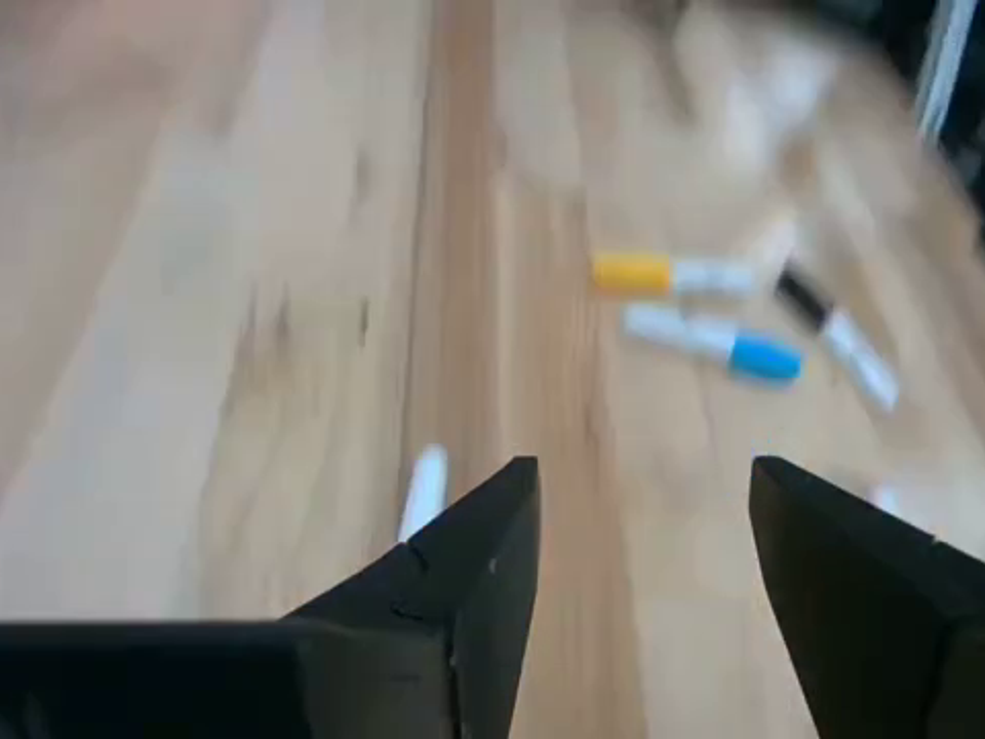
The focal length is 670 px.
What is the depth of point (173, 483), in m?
0.18
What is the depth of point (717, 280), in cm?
32.0
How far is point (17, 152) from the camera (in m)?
0.22
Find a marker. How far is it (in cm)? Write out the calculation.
Pixel: (758, 358)
Edge pixels: (627, 308), (798, 371)
Apparent span = sqrt((798 - 627)**2 + (371 - 308)**2) = 182 px
Physical span ~ 8.2 cm
Depth = focal length * physical span / apparent span = 670 * 8.2 / 182 = 30.2 cm
